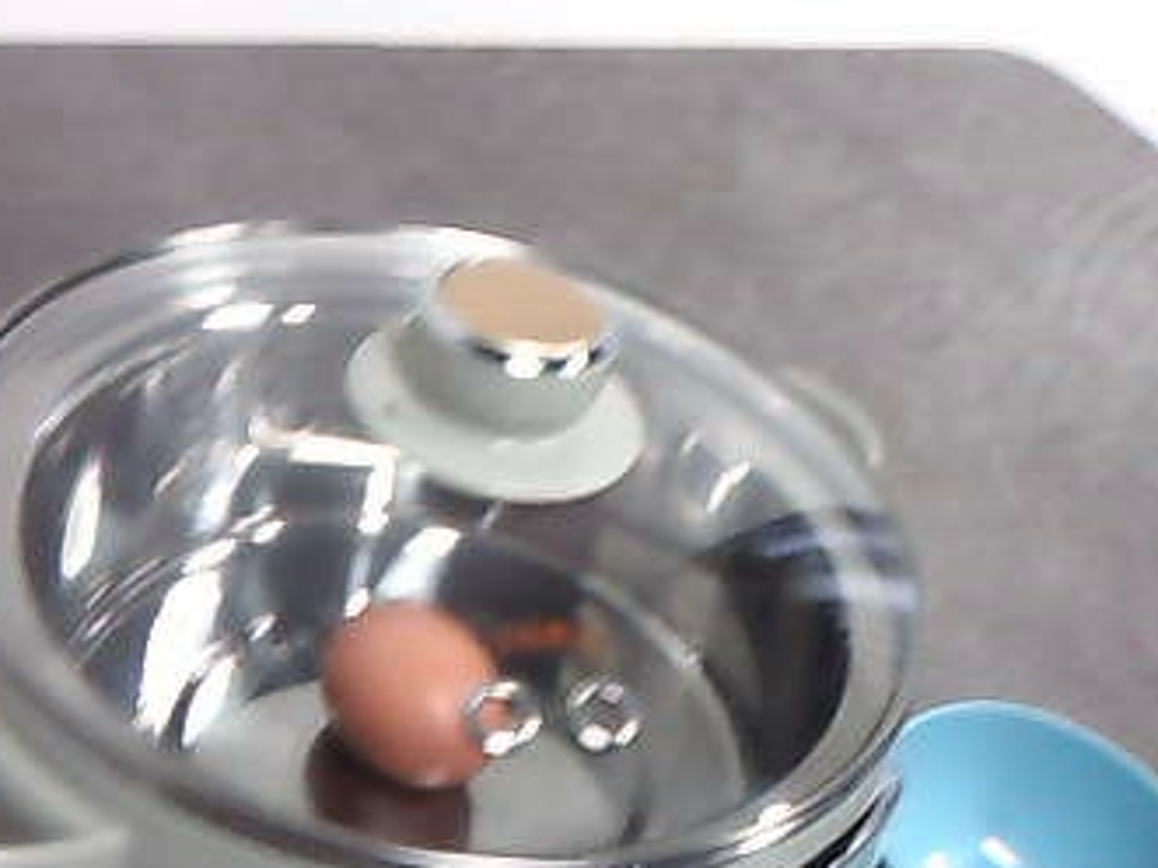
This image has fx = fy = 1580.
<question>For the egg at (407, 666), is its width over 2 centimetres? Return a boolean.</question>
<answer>True</answer>
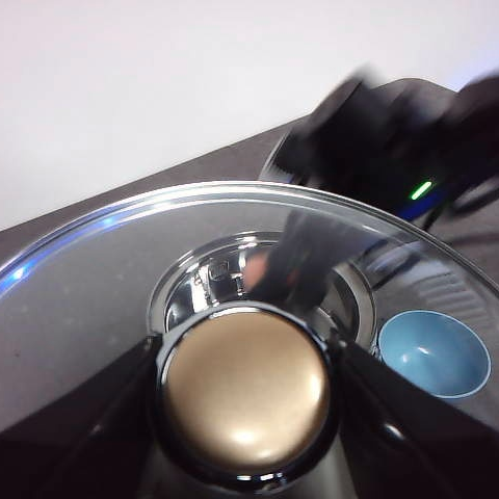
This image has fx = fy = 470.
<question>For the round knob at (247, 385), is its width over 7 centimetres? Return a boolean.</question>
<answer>False</answer>
